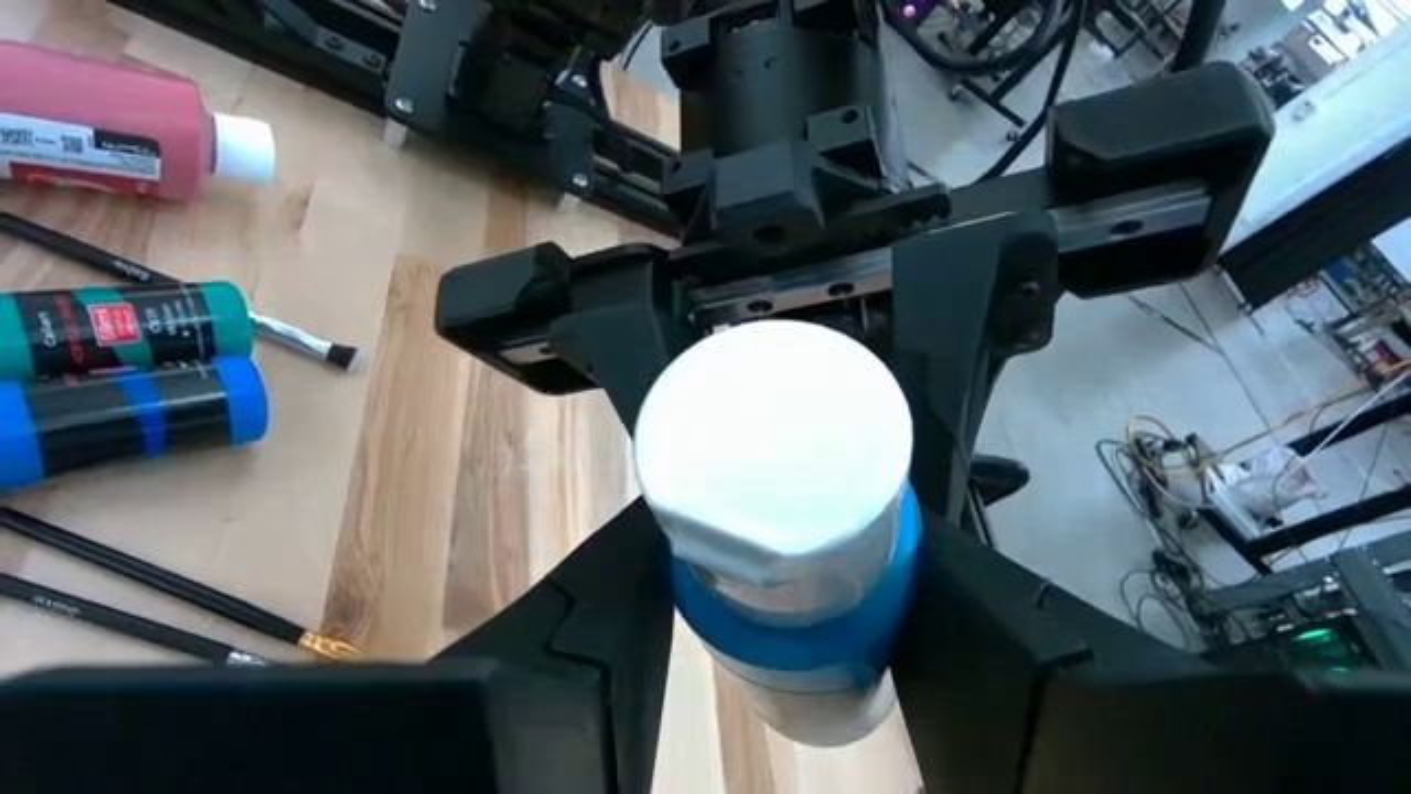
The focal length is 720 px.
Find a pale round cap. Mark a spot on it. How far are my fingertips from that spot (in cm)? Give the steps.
Where the fingertips would meet: pixel (774, 522), depth ~ 10.9 cm
Pale round cap: pixel (243, 133), depth ~ 30.6 cm
Forward = object depth - fingertip depth = 30.6 - 10.9 = 19.7 cm
Right of the fingertips ~ -21.0 cm
Down from the fingertips ~ -13.4 cm
Straight-line distance = sqrt(forward**2 + right**2 + down**2) = sqrt(19.7**2 + (-21.0)**2 + (-13.4)**2) = 31.8 cm
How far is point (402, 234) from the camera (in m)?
0.375
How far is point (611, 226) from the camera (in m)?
0.479
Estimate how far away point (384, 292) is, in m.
0.351
